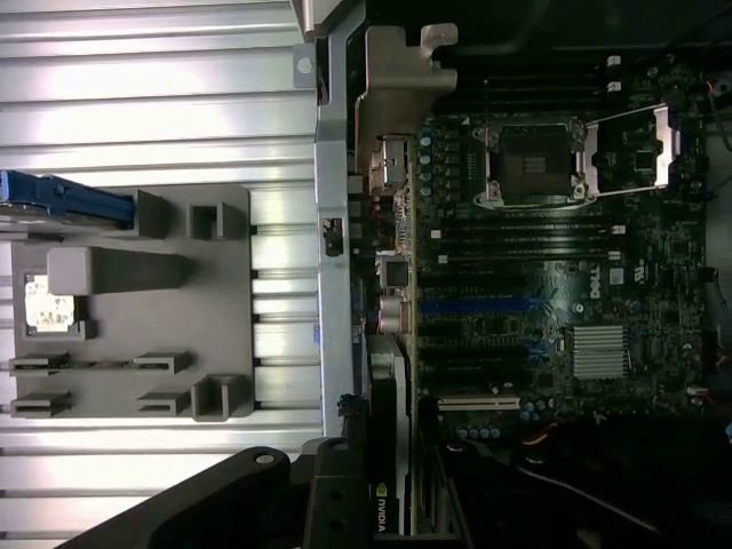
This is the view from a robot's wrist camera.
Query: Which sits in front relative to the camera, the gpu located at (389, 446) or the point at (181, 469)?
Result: gpu located at (389, 446)
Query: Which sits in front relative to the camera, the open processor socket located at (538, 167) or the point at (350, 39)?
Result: point at (350, 39)
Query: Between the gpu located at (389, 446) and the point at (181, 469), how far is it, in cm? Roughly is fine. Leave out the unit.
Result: 35
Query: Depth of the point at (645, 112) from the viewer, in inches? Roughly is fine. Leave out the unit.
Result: 15
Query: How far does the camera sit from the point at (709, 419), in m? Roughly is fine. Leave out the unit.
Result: 0.37
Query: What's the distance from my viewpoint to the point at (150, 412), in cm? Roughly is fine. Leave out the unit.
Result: 38
